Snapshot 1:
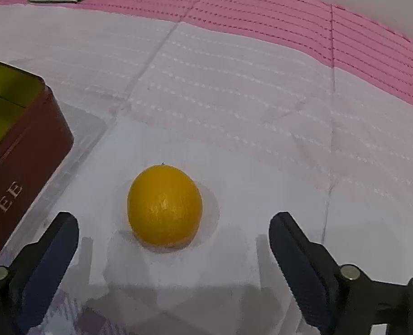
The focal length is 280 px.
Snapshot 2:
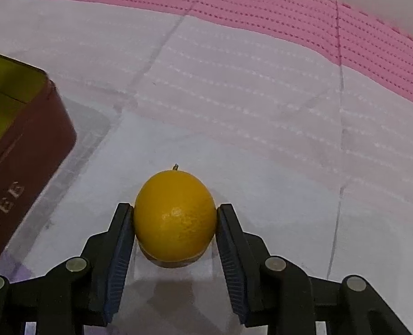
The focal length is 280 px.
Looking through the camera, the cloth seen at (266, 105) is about 188 mm away.
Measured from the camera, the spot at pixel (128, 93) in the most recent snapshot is 184 mm away.
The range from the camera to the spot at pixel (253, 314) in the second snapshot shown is 67 mm.
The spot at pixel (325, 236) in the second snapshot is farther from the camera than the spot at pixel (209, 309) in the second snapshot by 23 mm.
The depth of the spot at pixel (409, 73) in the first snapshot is 236 mm.
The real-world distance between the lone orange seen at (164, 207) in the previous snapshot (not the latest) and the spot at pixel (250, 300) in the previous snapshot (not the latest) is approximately 65 mm.
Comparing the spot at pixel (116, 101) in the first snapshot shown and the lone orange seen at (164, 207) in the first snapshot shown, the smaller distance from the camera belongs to the lone orange seen at (164, 207) in the first snapshot shown.
